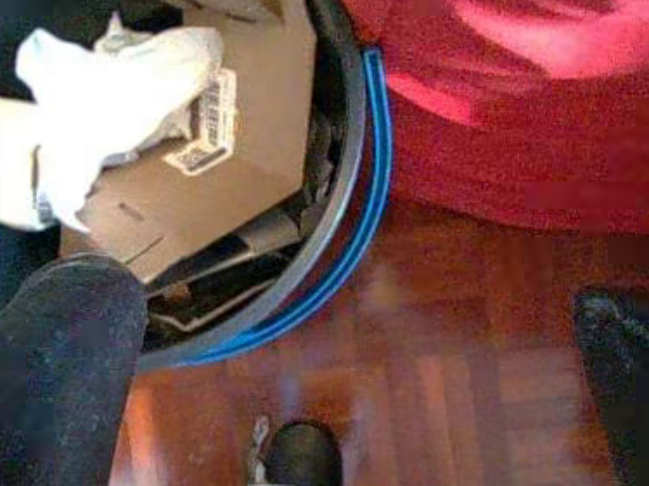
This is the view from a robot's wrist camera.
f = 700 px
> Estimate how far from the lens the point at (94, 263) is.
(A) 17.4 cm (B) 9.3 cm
(B) 9.3 cm
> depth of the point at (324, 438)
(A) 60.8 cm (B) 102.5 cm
(A) 60.8 cm
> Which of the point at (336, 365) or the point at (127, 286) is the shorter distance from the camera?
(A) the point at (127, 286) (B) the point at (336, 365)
(A) the point at (127, 286)
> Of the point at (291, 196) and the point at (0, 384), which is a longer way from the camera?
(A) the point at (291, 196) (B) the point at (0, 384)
(A) the point at (291, 196)
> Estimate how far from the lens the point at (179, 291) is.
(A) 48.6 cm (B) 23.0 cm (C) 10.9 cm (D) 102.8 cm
(A) 48.6 cm
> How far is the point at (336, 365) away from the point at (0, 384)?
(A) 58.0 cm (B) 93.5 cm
(A) 58.0 cm
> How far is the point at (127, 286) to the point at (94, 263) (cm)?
0.5 cm
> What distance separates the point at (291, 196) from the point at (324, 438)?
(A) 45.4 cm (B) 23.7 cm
(B) 23.7 cm
